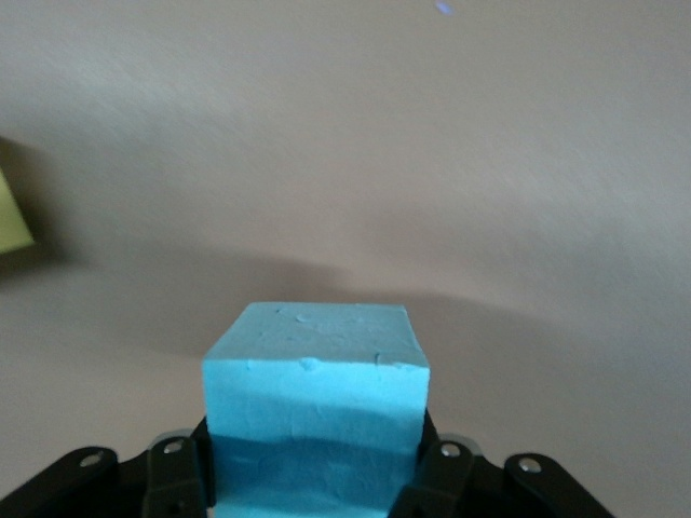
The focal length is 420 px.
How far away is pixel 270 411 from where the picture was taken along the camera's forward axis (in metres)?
0.114

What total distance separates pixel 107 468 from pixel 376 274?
153 millimetres

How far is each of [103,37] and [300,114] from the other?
105 mm

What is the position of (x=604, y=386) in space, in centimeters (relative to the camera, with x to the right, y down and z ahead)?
(14.7, 7.1, 23.9)

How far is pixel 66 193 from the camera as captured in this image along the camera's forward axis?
0.735ft

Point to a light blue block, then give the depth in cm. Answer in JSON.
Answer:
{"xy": [315, 414], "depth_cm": 11.4}

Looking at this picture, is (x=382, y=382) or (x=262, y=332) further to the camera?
(x=262, y=332)

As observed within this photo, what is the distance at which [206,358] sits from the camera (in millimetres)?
113

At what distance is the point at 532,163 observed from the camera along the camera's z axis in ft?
0.698

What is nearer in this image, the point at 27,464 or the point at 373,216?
the point at 373,216

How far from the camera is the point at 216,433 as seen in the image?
120mm

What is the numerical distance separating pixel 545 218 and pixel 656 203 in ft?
0.188

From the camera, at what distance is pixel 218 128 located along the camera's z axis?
0.702 ft

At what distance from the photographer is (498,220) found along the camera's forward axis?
22.0cm

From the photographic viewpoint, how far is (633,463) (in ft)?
0.817

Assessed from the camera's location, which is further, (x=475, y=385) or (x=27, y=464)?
(x=27, y=464)

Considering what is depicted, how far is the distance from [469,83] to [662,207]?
0.120 meters

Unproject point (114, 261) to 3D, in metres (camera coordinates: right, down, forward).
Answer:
(-0.130, -0.001, 0.232)
